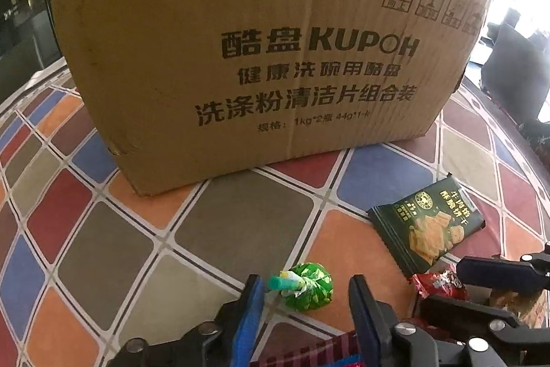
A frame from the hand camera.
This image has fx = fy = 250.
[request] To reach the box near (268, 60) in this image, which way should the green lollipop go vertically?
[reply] Up
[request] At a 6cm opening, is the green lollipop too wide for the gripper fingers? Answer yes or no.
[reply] No
